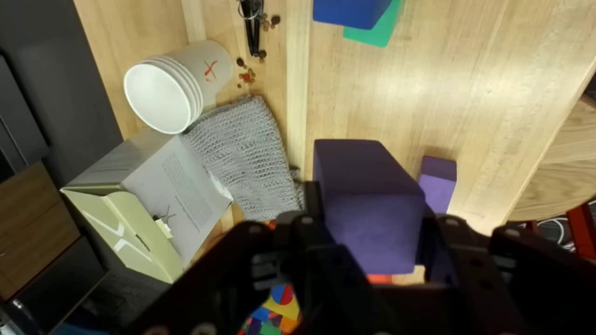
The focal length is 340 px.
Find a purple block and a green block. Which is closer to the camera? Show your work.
Purple block: pixel (373, 196), depth ≈ 12.7 cm
Green block: pixel (375, 36), depth ≈ 27.0 cm
Depths: 12.7 < 27.0
Closer to the camera: purple block
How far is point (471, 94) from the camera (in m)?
0.345
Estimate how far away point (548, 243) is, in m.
0.114
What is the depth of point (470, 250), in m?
0.102
